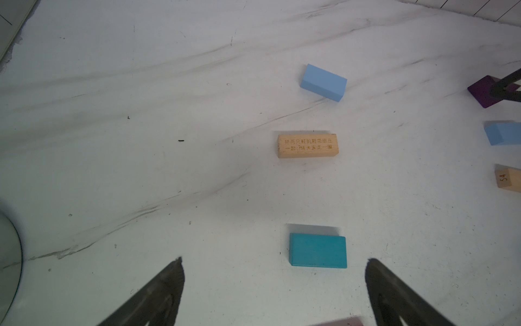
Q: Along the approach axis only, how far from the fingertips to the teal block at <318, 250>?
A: ~7.0 cm
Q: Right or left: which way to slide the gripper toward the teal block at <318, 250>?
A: right
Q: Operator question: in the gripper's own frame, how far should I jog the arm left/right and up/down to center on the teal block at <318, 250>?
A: 5.5 cm to the right, then 7.6 cm down
